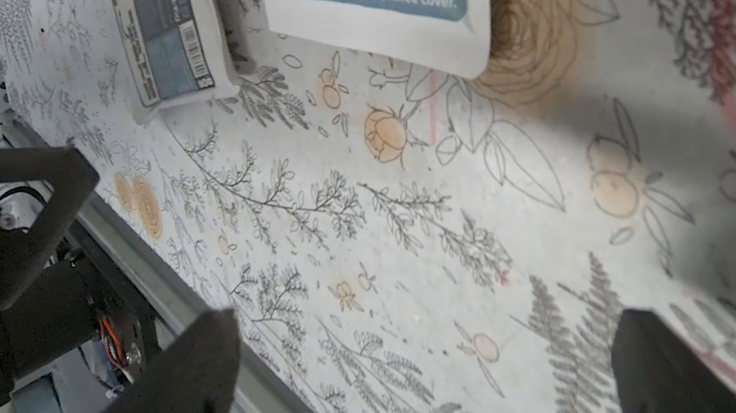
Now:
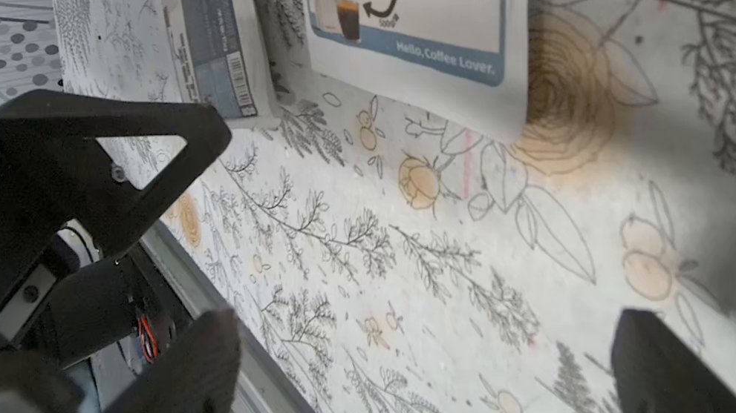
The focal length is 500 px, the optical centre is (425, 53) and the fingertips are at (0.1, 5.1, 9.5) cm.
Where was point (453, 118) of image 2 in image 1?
[417, 60]
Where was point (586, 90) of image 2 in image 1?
[548, 15]
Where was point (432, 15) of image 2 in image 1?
out of view
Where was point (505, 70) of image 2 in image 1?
[467, 2]
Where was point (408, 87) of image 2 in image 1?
[370, 34]
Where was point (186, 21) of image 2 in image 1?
out of view
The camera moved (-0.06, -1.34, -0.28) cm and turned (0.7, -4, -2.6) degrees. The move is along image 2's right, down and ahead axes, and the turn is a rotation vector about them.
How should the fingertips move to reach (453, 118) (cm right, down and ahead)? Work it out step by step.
In image 1: (417, 60)
Lens distortion: small
Without the rotation = (417, 60) rotated by (-0.7, 4, 2.6) degrees = (451, 67)
Disparity in y = 67 - 118 = -51 px
Pixels from centre = 67 - 53 = 14 px
Depth = (focal length * move down - pixels from centre * move ahead) / disparity = (500 * (-1.34) - 14 * (-0.28)) / (-51) = (-670 - (-3.92)) / (-51) = -666.08 / (-51) = 13.1 cm
Right of the camera = (x - centre x) * depth / focal length = (453 - 425) * 13.1 / 500 = 0.7 cm
Down from the camera = (y - centre y) * depth / focal length = (118 - 53) * 13.1 / 500 = 1.7 cm
Offset = (right, down, depth) - fingertips = (0.7, 1.7, 13.1) - (0.1, 5.1, 9.5) = (0.6, -3.4, 3.6) cm
If I closed now, would that point be between the fingertips? no
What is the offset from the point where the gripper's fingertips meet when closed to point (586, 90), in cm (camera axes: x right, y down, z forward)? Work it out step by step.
In image 1: (548, 15)
Lens distortion: small, but non-square pixels can throw off triangulation
Depth by eye ≈ 11.6 cm
Right of the camera = (x - centre x) * depth / focal length = (586 - 425) * 11.6 / 500 = 3.7 cm
Down from the camera = (y - centre y) * depth / focal length = (90 - 53) * 11.6 / 500 = 0.9 cm
Offset = (right, down, depth) - fingertips = (3.7, 0.9, 11.6) - (0.1, 5.1, 9.5) = (3.6, -4.2, 2.1) cm
If I closed now, would that point be between the fingertips? no
